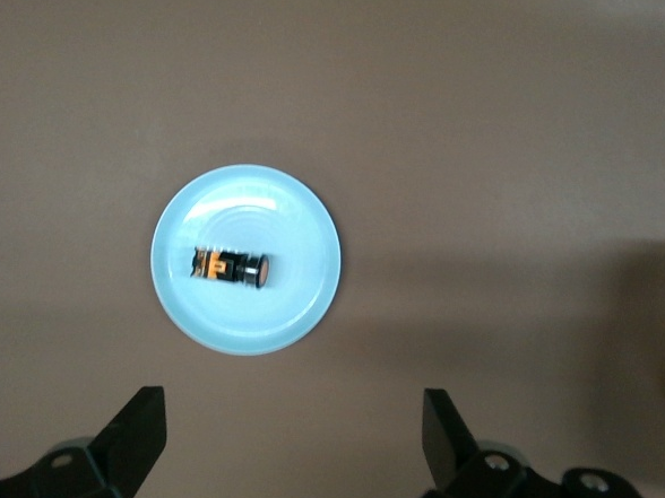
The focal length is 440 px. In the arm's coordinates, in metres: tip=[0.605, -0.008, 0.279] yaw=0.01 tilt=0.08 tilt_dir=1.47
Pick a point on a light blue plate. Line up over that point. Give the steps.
Light blue plate: at (253, 209)
Where the gripper would land: (309, 307)
Offset right in the image ≈ -0.054 m
Offset up in the image ≈ 0.100 m
Image right, in the arm's axes = (cos(yaw), sin(yaw)) = (cos(0.01), sin(0.01)) = (1.000, 0.010)
Image up, in the arm's axes = (-sin(yaw), cos(yaw)) = (-0.010, 1.000)
Move = offset right × image right + offset up × image up = -0.054 × (1.000, 0.010) + 0.100 × (-0.010, 1.000) = (-0.055, 0.099) m
New position = tip + move = (0.605, -0.008) + (-0.055, 0.099) = (0.550, 0.091) m
Distance to move = √((-0.055)² + 0.099²) = 0.113 m
Lined up before the move (within 0.02 m)? 0.113 ≥ 0.02, so no
